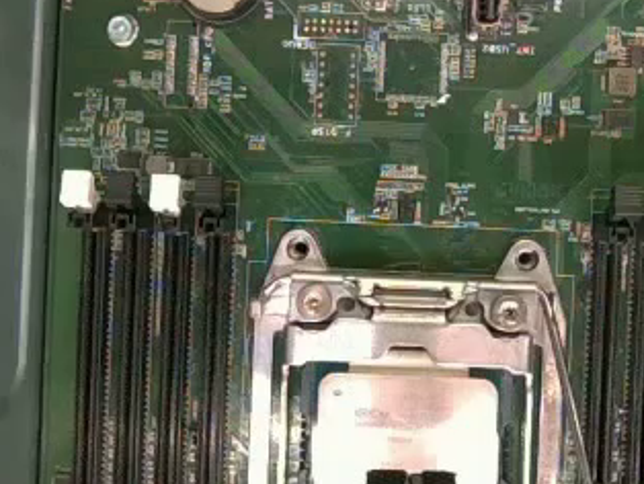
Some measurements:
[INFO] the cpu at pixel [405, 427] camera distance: 19.3 centimeters.
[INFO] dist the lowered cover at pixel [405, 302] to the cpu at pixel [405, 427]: 2.9 centimeters.
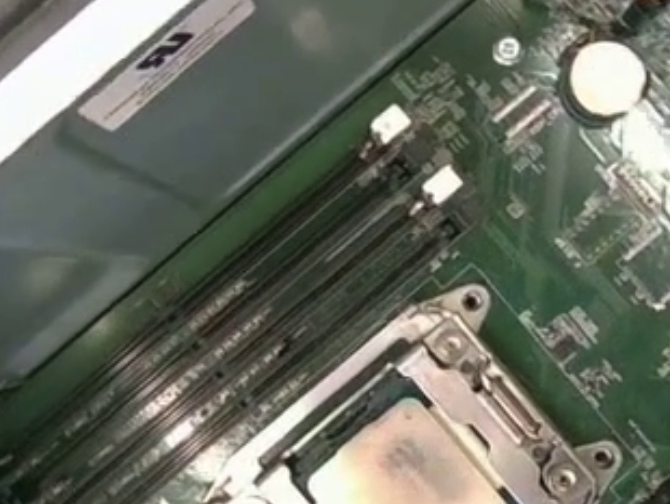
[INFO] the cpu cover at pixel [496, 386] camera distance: 22.6 centimeters.
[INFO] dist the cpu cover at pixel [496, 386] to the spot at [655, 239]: 6.0 centimeters.
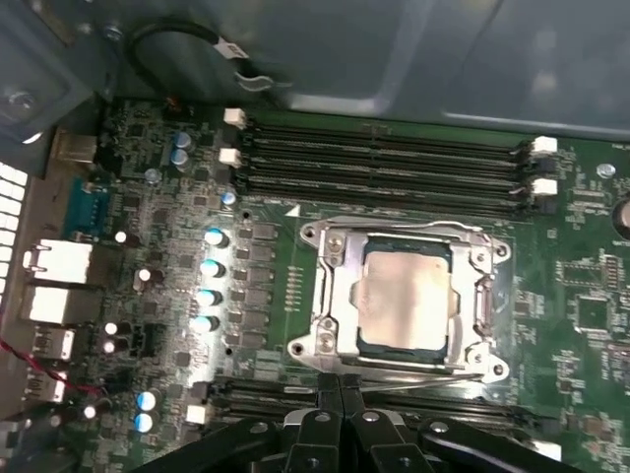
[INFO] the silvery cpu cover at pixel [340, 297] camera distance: 18.1 centimeters.
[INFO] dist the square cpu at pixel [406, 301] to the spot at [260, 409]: 8.0 centimeters.
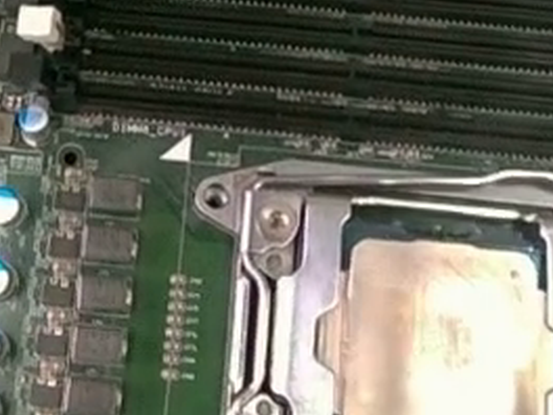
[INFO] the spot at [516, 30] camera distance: 19.6 centimeters.
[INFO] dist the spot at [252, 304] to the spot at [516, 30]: 8.8 centimeters.
